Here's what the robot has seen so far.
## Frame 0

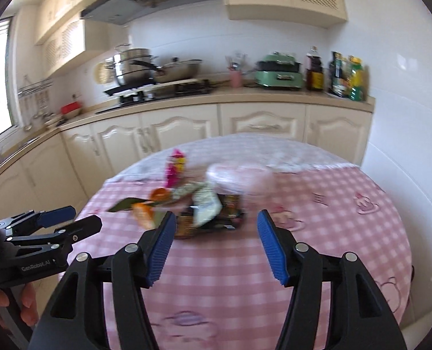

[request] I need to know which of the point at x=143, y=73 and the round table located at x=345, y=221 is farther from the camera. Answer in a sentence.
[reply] Of the point at x=143, y=73 and the round table located at x=345, y=221, the more distant from the viewpoint is the point at x=143, y=73.
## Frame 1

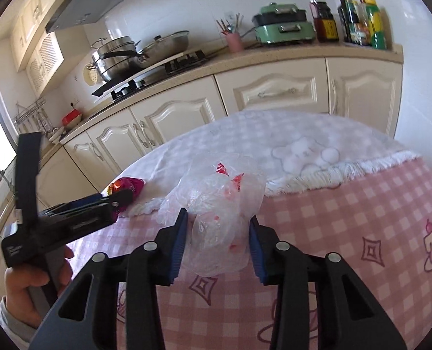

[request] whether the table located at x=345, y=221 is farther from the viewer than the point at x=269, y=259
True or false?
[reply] True.
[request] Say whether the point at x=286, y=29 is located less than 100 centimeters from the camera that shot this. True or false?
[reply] True.
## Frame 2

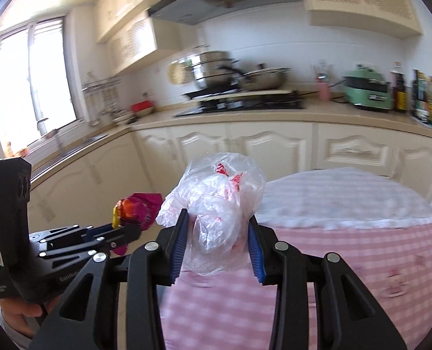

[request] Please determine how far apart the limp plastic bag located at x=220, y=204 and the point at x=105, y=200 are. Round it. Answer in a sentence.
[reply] A string stretched from the limp plastic bag located at x=220, y=204 to the point at x=105, y=200 would measure 127 centimeters.
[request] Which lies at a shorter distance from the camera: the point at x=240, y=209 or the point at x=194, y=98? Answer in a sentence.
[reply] Between the point at x=240, y=209 and the point at x=194, y=98, the one more in the foreground is the point at x=240, y=209.
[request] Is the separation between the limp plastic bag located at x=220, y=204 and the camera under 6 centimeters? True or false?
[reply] False.
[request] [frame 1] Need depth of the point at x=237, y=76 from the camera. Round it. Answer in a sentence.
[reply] The distance from the camera to the point at x=237, y=76 is 54 centimeters.
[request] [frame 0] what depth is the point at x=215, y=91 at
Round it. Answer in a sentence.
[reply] The point at x=215, y=91 sits 85 centimeters from the camera.
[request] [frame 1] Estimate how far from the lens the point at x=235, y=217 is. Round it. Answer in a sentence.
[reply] The estimated depth of the point at x=235, y=217 from the camera is 11 centimeters.
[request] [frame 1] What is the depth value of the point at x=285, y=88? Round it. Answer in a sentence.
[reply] Along the camera's viewing axis, the point at x=285, y=88 is 54 centimeters out.
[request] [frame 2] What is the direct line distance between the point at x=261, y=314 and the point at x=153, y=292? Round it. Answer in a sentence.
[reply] The vector from the point at x=261, y=314 to the point at x=153, y=292 has a length of 18 centimeters.
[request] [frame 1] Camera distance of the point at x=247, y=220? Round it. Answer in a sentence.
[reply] The distance from the camera to the point at x=247, y=220 is 11 centimeters.
